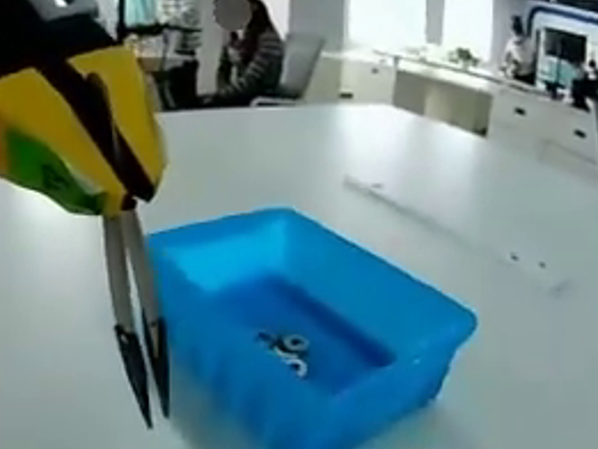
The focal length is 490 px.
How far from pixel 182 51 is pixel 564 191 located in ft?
6.635

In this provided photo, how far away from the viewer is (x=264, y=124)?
2.807 ft

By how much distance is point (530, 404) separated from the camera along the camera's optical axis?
0.862 feet

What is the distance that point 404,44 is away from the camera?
5.186 meters

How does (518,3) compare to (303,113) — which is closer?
(303,113)

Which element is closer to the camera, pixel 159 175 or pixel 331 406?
pixel 159 175

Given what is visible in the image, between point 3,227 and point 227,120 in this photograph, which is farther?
point 227,120

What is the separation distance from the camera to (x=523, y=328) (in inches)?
13.41

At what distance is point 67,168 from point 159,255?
0.156 metres

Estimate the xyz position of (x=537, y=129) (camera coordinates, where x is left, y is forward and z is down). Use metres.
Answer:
(-1.296, 2.324, -0.506)

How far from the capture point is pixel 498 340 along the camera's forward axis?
12.72 inches

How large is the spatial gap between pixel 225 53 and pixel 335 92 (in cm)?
180.1

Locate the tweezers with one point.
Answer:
[134,308]

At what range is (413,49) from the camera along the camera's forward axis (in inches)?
199.58

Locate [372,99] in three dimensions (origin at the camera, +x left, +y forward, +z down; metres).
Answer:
(-0.538, 3.270, -0.852)

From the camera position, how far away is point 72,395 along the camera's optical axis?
0.215m

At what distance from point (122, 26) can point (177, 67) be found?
0.516 metres

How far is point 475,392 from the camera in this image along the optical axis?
0.878 ft
